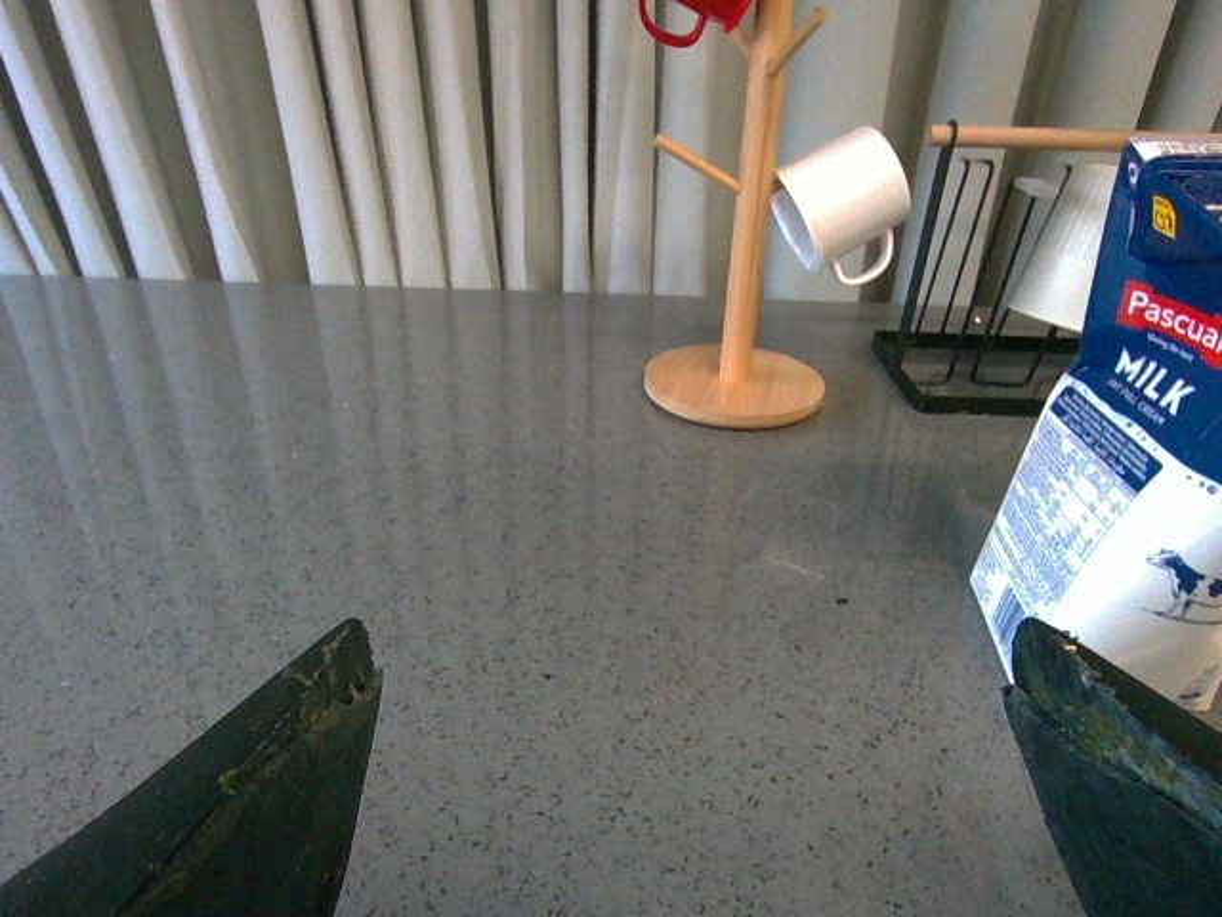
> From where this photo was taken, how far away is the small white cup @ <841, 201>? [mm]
453 millimetres, roughly.
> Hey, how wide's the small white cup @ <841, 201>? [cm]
7.8 centimetres
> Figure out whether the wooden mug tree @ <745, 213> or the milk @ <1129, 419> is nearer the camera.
The milk is the nearer one.
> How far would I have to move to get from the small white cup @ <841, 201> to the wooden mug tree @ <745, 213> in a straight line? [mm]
That's roughly 57 millimetres.
